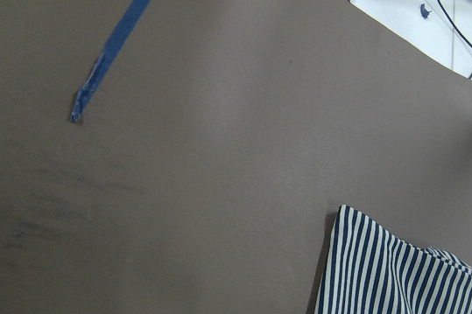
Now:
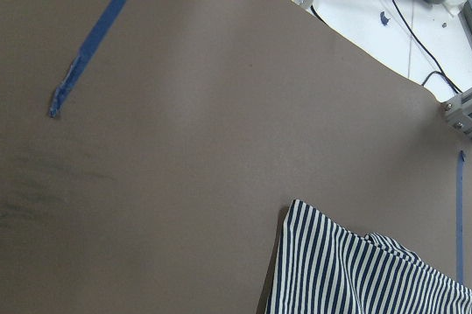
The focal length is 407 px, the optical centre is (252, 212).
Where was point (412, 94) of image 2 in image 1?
[464, 92]
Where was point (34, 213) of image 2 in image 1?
[53, 232]
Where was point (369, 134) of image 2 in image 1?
[420, 136]
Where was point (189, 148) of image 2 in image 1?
[225, 154]
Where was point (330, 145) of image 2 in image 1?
[378, 149]
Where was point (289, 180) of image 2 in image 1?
[335, 189]
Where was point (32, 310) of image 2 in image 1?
out of view
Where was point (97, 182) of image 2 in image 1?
[124, 195]
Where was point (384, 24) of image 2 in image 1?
[425, 17]
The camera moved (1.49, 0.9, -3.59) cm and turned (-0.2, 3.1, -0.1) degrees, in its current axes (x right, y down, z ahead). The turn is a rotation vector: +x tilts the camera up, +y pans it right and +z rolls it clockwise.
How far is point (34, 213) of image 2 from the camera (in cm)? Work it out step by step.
In image 1: (53, 232)
Lens distortion: small
With the camera's turn undone = (53, 232) rotated by (0.2, -3.1, 0.1) degrees = (25, 231)
Parallax in y = 231 - 213 = 18 px
Pixels from centre = 231 - 212 = 19 px
Depth = (focal length * move down - pixels from centre * move ahead) / parallax = (407 * 0.9 - 19 * (-3.59)) / 18 = (366.3 - (-68.21)) / 18 = 434.51 / 18 = 24.1 cm
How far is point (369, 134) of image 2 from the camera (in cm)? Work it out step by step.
In image 1: (420, 136)
Lens distortion: small
With the camera's turn undone = (420, 136) rotated by (0.2, -3.1, 0.1) degrees = (395, 136)
Parallax in x = 395 - 369 = 26 px
Pixels from centre = 395 - 252 = 143 px
Depth = (focal length * move right - pixels from centre * move ahead) / parallax = (407 * 1.49 - 143 * (-3.59)) / 26 = (606.43 - (-513.37)) / 26 = 1119.8 / 26 = 43.1 cm
